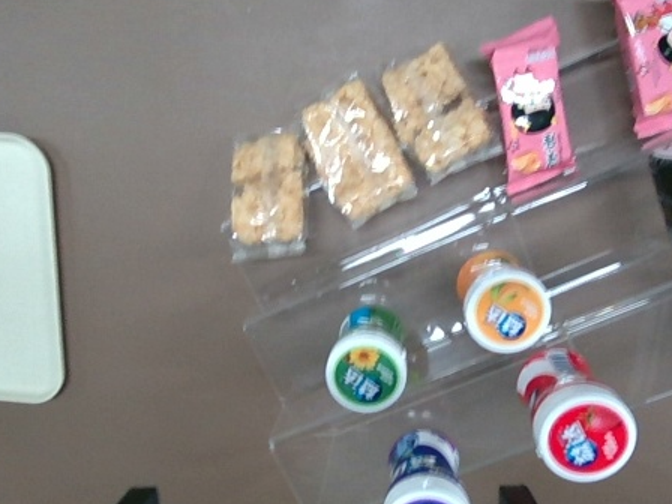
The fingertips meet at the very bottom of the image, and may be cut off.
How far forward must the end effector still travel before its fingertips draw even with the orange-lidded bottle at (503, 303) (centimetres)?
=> The along-axis distance from the fingertips to the orange-lidded bottle at (503, 303) works out to 22.3 cm.
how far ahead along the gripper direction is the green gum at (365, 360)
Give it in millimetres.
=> Counting only the direction the gripper points, the green gum at (365, 360) is ahead of the jaw tips by 232 mm.
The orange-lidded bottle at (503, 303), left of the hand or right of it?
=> Measured against the claw, the orange-lidded bottle at (503, 303) lies right.
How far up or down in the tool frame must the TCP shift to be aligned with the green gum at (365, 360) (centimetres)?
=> For the arm to point straight at the green gum at (365, 360), its up/down shift in the tool frame is 2.1 cm down.
